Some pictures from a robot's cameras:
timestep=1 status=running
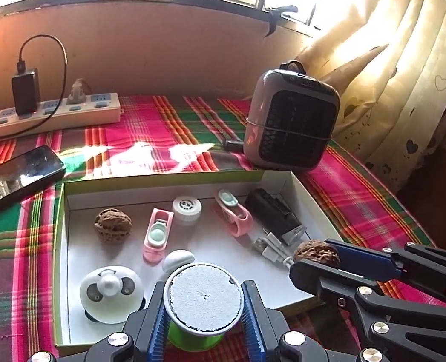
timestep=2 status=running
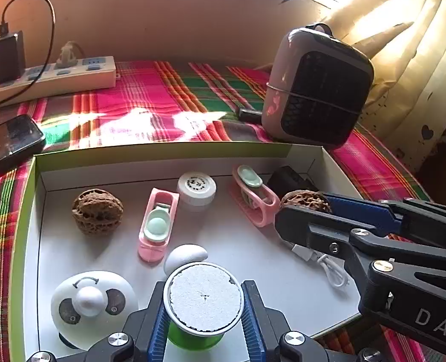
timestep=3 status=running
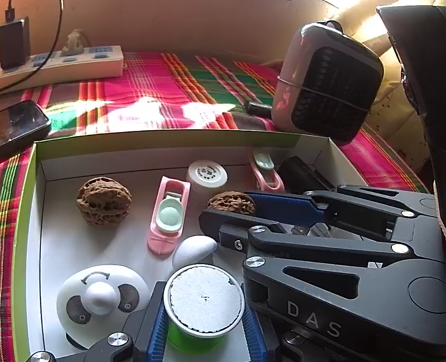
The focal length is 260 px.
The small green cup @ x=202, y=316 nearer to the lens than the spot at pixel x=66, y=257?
Yes.
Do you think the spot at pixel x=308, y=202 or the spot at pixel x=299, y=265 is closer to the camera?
The spot at pixel x=299, y=265.
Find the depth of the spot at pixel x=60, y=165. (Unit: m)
0.153m.
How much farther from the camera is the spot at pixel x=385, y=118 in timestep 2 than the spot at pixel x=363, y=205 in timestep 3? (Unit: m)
0.501m.
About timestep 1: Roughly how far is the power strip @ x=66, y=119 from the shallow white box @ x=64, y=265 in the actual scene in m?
0.257m.
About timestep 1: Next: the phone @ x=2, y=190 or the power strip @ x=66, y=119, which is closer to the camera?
The phone.
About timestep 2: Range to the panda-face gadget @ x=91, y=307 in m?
0.098m.
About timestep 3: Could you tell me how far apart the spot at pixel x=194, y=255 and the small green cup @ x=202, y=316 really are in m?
0.038m.
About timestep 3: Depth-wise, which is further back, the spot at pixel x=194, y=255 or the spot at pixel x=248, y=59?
The spot at pixel x=248, y=59.
